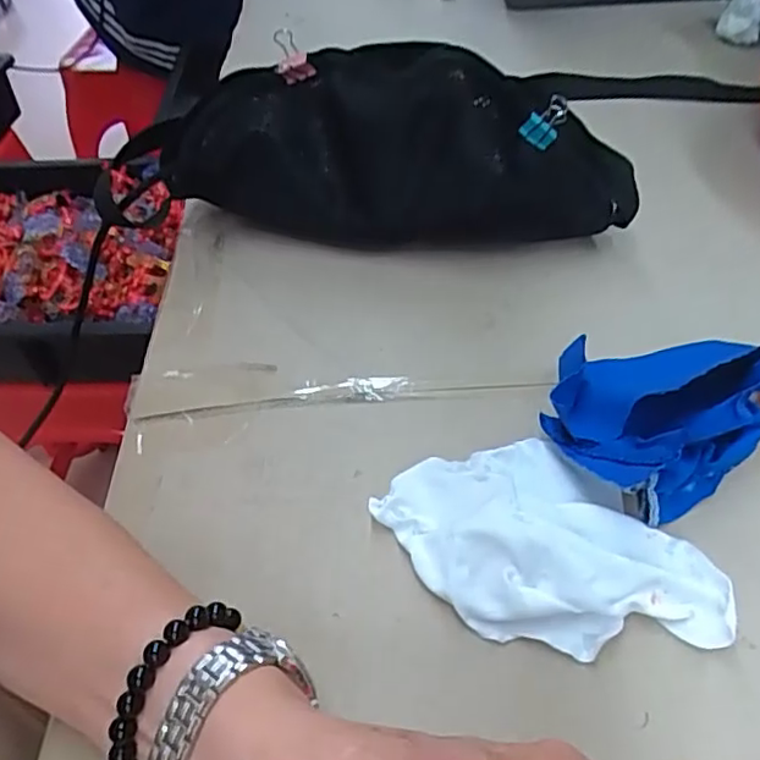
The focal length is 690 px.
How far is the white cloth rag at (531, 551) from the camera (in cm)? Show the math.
Endpoints: (437, 458), (703, 649)
Real size ≈ 13.3 cm
Size in pixels = √((703 − 437)² + (649 − 458)²) = 327 px
Distance from the camera = focal length × real size ÷ size in pixels = 690 × 13.3 ÷ 327 = 28.1 cm
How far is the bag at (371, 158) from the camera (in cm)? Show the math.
Endpoints: (163, 167), (633, 167)
Real size ≈ 28.7 cm
Size in pixels = 633 − 163 = 470 px
Distance from the camera = focal length × real size ÷ size in pixels = 690 × 28.7 ÷ 470 = 42.1 cm
